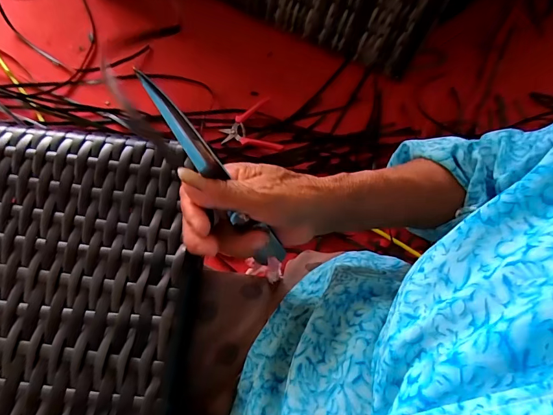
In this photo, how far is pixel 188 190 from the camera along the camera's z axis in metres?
0.236

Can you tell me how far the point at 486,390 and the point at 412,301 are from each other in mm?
60

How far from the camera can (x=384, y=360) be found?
202mm

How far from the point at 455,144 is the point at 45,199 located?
0.344 meters

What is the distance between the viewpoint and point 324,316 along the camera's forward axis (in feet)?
0.923

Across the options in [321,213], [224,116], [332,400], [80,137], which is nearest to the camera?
[332,400]

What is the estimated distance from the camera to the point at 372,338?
0.261m

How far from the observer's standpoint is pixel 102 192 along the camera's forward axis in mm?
296

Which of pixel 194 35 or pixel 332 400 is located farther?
pixel 194 35

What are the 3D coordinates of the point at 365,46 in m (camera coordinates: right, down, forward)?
(0.210, -0.379, 0.860)

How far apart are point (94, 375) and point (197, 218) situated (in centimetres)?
13.8

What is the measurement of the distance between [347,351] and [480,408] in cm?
11.7

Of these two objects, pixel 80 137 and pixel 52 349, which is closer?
pixel 52 349

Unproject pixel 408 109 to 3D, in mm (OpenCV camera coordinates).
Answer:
(315, -233, 876)

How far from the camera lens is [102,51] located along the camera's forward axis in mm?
865

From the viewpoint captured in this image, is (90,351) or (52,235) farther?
(52,235)

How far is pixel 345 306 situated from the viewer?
293mm

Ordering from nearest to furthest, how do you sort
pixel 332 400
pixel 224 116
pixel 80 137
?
pixel 332 400 → pixel 80 137 → pixel 224 116

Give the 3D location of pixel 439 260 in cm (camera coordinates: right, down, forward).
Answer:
(9.4, 3.1, 21.0)

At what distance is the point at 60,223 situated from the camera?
287 millimetres

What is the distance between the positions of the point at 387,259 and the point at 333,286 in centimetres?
9.2

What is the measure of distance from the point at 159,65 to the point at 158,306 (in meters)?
0.739

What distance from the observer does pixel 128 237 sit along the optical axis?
0.940ft
